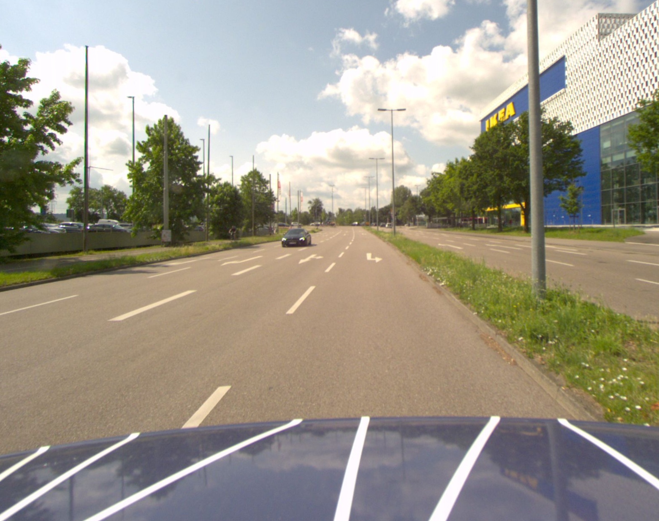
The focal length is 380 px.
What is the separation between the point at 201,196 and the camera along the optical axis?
31953mm

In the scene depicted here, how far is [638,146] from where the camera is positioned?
26.7 metres

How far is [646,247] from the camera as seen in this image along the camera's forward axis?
826 inches

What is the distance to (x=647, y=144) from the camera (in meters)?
24.9

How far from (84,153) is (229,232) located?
2409cm

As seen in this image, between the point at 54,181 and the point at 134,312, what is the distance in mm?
12863

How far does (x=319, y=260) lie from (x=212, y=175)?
19.4 meters

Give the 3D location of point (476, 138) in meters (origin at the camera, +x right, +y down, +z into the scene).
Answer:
(21.05, -17.26, 51.40)

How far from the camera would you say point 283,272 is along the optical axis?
1391 centimetres

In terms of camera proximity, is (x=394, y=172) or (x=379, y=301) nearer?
(x=379, y=301)

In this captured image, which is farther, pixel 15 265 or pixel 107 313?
pixel 15 265

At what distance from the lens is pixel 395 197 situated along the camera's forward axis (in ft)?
114

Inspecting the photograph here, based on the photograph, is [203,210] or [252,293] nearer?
[252,293]

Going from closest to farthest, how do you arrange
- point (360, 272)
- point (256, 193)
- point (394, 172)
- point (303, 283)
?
1. point (303, 283)
2. point (360, 272)
3. point (394, 172)
4. point (256, 193)

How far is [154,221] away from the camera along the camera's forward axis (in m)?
29.7

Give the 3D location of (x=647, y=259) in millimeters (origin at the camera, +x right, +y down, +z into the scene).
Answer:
(14449, -30, 16104)

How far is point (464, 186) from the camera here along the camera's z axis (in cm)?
5375

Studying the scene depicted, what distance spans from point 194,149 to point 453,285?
91.1 feet

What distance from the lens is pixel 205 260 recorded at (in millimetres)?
20355

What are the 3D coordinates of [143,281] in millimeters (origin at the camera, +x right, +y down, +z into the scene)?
(-5892, 620, 13161)

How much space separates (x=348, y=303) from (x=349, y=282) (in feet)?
9.60

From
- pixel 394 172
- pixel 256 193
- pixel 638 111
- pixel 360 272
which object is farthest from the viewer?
pixel 256 193

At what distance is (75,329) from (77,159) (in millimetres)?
15566
